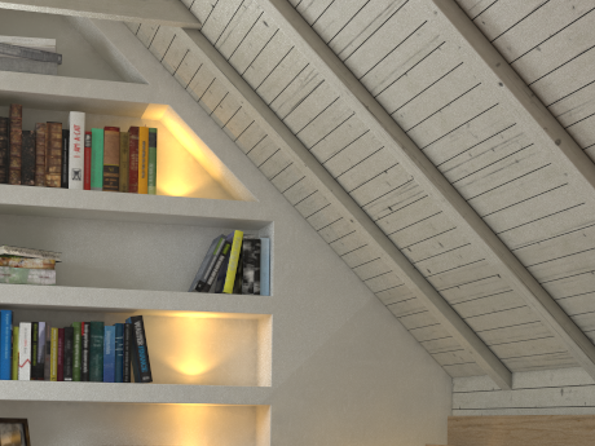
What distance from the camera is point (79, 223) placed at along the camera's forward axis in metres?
4.09

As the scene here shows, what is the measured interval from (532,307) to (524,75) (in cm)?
87

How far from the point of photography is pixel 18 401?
392 cm

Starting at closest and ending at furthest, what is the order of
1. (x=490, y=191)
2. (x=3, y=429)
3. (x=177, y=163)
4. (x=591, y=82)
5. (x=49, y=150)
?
1. (x=591, y=82)
2. (x=490, y=191)
3. (x=3, y=429)
4. (x=49, y=150)
5. (x=177, y=163)

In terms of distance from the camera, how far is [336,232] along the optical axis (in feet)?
13.0

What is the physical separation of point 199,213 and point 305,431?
85 cm

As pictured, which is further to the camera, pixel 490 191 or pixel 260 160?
pixel 260 160

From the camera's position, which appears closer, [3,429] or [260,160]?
[3,429]

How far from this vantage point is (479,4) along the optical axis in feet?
8.03

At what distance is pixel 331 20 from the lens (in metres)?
2.95

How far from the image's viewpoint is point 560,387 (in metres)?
3.40

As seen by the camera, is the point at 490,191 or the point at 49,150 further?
the point at 49,150

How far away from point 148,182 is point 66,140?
0.31 m

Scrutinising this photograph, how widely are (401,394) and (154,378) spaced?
35.4 inches

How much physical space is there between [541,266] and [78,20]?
1.95 m

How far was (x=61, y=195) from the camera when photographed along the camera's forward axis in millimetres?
3885

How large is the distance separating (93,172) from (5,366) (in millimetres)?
735

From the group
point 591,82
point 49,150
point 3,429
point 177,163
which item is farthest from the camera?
point 177,163

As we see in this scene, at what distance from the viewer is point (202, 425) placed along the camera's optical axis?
4.09 metres

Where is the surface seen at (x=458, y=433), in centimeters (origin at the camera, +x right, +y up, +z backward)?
(55, -72, -383)

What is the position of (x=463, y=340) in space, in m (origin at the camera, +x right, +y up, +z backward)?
(0.54, -0.38, -3.70)

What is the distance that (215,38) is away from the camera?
140 inches

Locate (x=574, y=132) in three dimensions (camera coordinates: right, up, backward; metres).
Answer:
(0.60, 0.19, -2.51)
